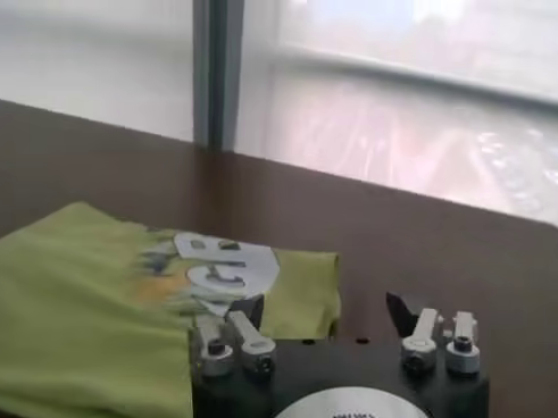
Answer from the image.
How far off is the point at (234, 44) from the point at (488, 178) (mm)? 570 millimetres.
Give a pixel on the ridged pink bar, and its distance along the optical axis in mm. I can't tell, because I don't see any ridged pink bar.
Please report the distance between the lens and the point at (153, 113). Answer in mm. 852 millimetres.
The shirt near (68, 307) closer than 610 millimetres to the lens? Yes.
